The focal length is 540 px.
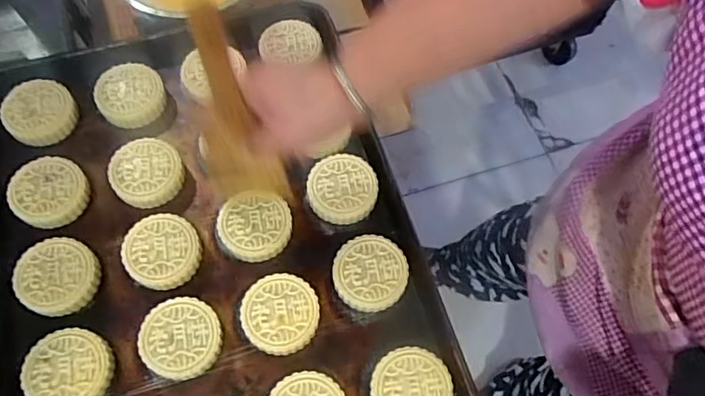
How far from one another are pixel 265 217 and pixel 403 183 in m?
0.853

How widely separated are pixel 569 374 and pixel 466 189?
76.8 cm

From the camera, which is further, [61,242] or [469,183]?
[469,183]

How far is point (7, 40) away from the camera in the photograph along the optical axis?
26.93 inches

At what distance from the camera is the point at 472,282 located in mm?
1121

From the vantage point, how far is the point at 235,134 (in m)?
0.468

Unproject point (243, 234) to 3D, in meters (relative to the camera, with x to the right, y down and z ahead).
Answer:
(-0.106, 0.035, 0.529)

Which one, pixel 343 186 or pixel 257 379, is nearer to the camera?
pixel 257 379

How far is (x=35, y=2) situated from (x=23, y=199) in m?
0.327

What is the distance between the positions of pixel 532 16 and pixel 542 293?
375mm

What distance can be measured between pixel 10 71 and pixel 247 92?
0.336 metres

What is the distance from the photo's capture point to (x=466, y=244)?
41.95 inches

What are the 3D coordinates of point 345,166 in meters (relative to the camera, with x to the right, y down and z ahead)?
(-0.007, -0.033, 0.563)

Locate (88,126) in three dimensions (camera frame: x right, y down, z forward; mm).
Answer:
(-294, -80, 601)

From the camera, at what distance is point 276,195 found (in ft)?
1.783

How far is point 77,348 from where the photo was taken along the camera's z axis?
480 mm

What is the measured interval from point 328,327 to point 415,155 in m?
0.907

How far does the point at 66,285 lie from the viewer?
0.503 metres

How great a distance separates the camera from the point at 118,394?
48.8 centimetres

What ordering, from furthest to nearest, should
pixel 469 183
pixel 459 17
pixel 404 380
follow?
pixel 469 183
pixel 404 380
pixel 459 17

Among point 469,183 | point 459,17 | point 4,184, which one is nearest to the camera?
point 459,17

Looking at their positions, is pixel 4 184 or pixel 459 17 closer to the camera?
pixel 459 17

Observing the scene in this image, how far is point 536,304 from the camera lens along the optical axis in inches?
26.39
